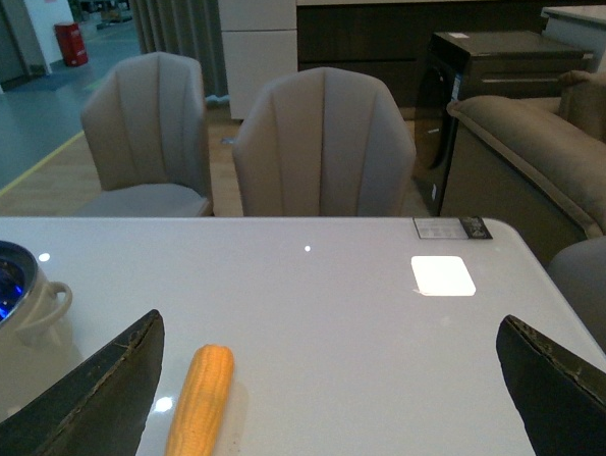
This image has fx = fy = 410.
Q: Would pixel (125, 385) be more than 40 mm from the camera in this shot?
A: Yes.
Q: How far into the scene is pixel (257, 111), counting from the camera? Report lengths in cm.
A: Around 99.7 cm.
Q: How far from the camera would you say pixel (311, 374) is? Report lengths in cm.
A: The depth is 50.3 cm.
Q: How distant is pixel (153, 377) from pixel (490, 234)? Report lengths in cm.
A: Close to 79.2 cm.
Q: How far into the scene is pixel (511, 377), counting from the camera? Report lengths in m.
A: That's 0.094 m.
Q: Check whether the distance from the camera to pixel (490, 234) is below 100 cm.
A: Yes.
